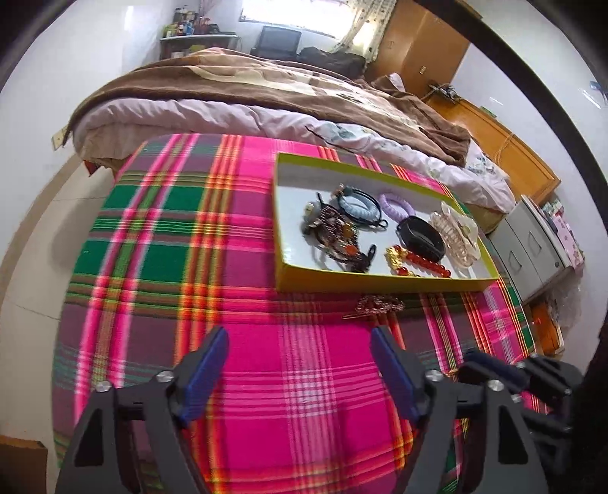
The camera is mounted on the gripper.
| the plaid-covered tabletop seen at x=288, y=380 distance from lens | 136 millimetres |
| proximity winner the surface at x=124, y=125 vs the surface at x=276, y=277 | the surface at x=276, y=277 |
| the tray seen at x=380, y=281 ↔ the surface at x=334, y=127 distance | 543 millimetres |
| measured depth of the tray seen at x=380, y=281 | 170 millimetres |
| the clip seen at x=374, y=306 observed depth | 184 millimetres |
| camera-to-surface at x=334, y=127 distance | 551 millimetres |
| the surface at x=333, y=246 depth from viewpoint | 186 millimetres |
